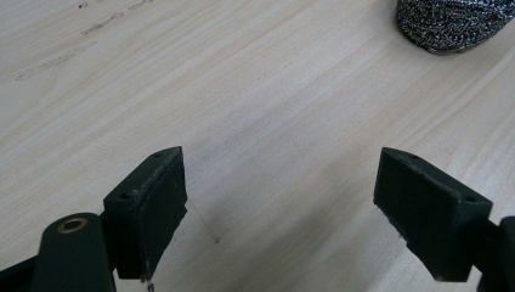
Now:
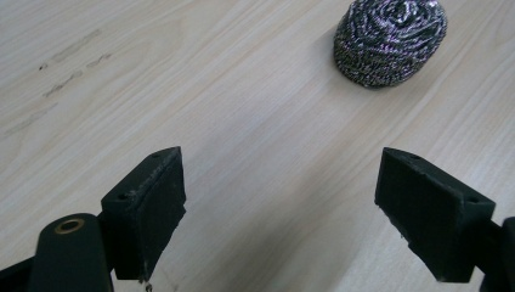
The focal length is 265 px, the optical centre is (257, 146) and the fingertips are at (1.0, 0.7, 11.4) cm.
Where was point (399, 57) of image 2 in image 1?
[482, 11]
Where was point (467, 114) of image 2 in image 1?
out of view
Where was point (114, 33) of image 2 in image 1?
out of view
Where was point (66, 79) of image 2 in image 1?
[106, 19]
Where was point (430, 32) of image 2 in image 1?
out of view
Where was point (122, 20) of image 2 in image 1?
out of view
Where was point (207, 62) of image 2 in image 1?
[256, 14]
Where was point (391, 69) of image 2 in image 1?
[469, 27]
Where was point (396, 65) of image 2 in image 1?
[477, 21]
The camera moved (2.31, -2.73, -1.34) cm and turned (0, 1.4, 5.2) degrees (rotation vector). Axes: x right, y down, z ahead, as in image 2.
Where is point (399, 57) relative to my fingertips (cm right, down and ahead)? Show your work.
In image 1: (482, 11)
Lens distortion: small
Corrected for the turn = (482, 11) rotated by (0, -1.4, -5.2) degrees = (458, -6)
Shift in y = -6 − 57 = -63 px
Pixels from centre = -6 − 146 = -152 px
Depth = (focal length × move down − pixels from centre × move ahead) ÷ shift = (265 × (-2.73) − (-152) × (-1.34)) ÷ (-63) = (-723.45 − 203.68) ÷ (-63) = -927.13 ÷ (-63) = 14.7 cm
Right of the camera = (x − centre x) × depth ÷ focal length = (399 − 257) × 14.7 ÷ 265 = 7.9 cm
Down from the camera = (y − centre y) × depth ÷ focal length = (57 − 146) × 14.7 ÷ 265 = -4.9 cm
Offset = (right, down, depth) − fingertips = (7.9, -4.9, 14.7) − (1.0, 0.7, 11.4) = (6.9, -5.6, 3.3) cm
If I closed now, would that point be between the fingertips? no
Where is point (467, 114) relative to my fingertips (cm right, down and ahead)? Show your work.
In image 1: out of view, so can't triangulate
Estimated depth ≈ 16.7 cm
Right of the camera ≈ 13.4 cm
Down from the camera ≈ -2.0 cm
Offset = (right, down, depth) − fingertips = (13.4, -2.0, 16.7) − (1.0, 0.7, 11.4) = (12.4, -2.7, 5.3) cm
If I closed now, would that point be between the fingertips? no
